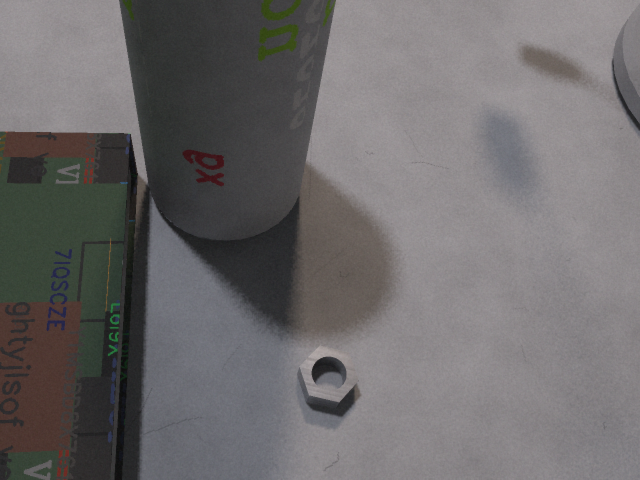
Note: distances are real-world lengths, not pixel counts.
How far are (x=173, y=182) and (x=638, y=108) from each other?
0.614ft

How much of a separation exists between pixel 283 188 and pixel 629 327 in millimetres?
128

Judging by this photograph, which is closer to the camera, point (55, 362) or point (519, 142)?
point (55, 362)

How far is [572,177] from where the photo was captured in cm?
27.7

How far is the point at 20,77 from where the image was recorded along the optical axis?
26.7 cm

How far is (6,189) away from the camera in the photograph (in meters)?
0.22

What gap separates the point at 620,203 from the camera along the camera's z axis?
27.4 centimetres

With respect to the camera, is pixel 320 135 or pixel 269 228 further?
pixel 320 135

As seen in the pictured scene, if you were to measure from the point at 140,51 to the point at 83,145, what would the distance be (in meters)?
0.06

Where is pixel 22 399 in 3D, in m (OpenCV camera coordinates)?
(-0.078, 0.042, 0.190)

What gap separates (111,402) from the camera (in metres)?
0.19

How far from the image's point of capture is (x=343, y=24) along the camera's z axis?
0.982ft

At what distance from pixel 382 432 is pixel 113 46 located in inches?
6.89

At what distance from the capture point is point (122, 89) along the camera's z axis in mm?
271

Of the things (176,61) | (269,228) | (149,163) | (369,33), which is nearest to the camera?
(176,61)

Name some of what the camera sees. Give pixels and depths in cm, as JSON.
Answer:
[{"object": "nut", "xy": [334, 361], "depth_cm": 22.6}]

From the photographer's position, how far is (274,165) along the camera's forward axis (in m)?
0.21

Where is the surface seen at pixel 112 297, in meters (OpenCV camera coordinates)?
(-0.059, 0.016, 0.206)
